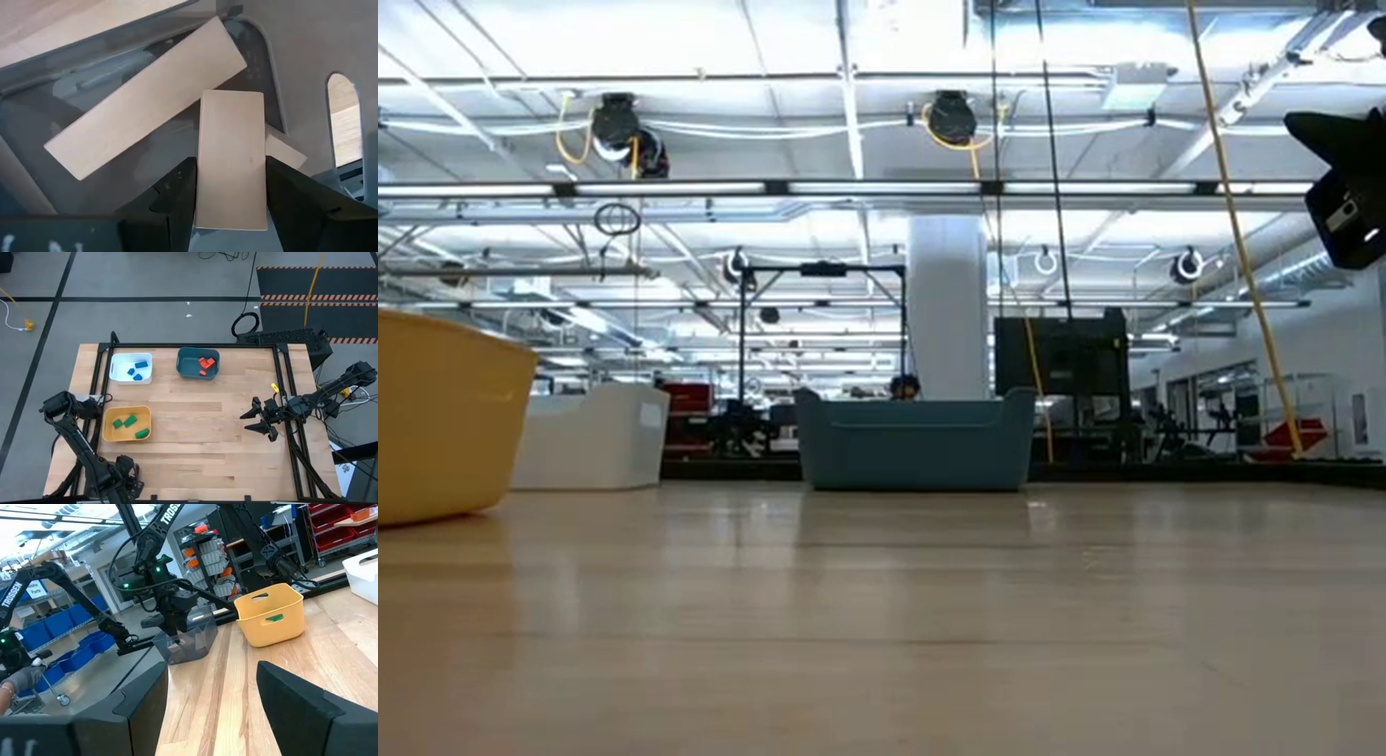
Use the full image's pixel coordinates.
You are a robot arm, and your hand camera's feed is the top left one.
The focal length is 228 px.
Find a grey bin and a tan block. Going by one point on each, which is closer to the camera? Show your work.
Grey bin: pixel (316, 63), depth: about 14.4 cm
Tan block: pixel (230, 157), depth: about 9.8 cm
Depths: 9.8 < 14.4
Answer: tan block
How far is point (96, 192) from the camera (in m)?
0.173
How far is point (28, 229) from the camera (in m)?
0.036
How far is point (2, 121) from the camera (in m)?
0.147
